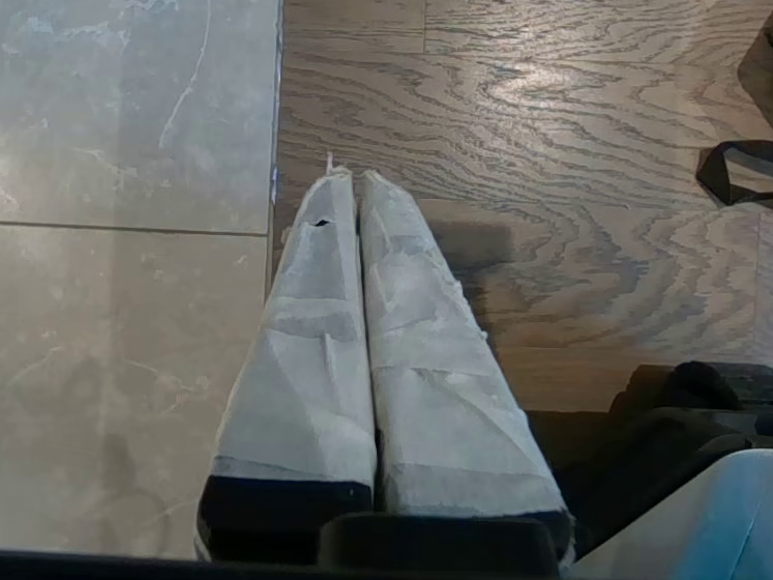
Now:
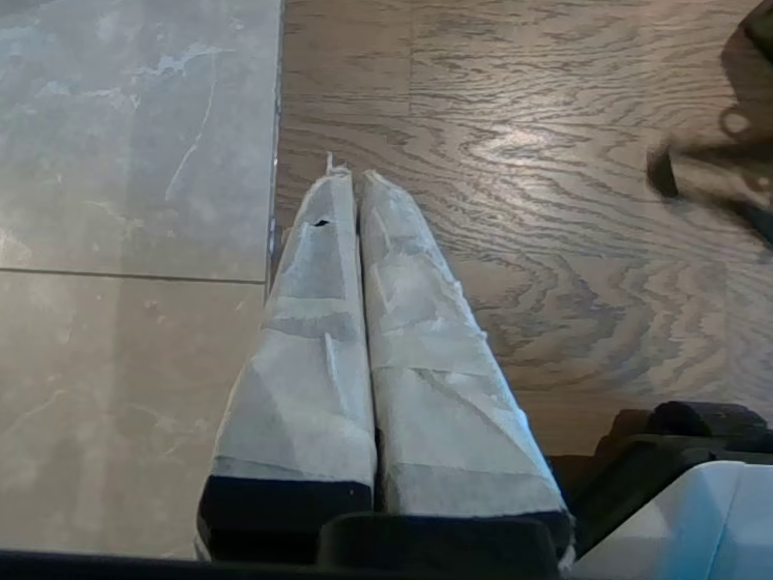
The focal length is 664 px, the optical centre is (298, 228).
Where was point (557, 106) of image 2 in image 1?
[586, 41]
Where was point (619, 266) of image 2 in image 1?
[645, 217]
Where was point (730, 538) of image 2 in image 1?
[761, 528]
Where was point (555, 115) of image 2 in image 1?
[583, 52]
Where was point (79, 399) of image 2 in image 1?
[75, 356]
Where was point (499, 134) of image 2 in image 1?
[521, 73]
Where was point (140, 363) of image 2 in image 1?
[137, 319]
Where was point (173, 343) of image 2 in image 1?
[171, 299]
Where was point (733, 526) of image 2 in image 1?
[765, 517]
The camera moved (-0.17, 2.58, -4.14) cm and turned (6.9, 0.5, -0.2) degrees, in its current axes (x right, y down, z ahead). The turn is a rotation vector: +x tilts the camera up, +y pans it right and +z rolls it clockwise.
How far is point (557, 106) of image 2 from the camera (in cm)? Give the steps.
Match in image 1: (586, 41)
Lens distortion: small
With the camera's turn undone = (586, 41) rotated by (-6.9, -0.5, 0.2) degrees = (572, 126)
Disparity in y = 126 − 106 = 20 px
Pixels from centre = 126 − 228 = -102 px
Depth = (focal length × move down − pixels from centre × move ahead) ÷ disparity = (664 × 2.58 − (-102) × (-4.14)) ÷ 20 = (1713.12 − 422.28) ÷ 20 = 1290.84 ÷ 20 = 64.5 cm
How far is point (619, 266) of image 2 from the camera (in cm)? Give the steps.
Match in image 1: (645, 217)
Lens distortion: small
With the camera's turn undone = (645, 217) rotated by (-6.9, -0.5, 0.2) degrees = (639, 298)
Disparity in y = 298 − 266 = 32 px
Pixels from centre = 298 − 228 = 70 px
Depth = (focal length × move down − pixels from centre × move ahead) ÷ disparity = (664 × 2.58 − 70 × (-4.14)) ÷ 32 = (1713.12 − (-289.8)) ÷ 32 = 2002.92 ÷ 32 = 62.6 cm
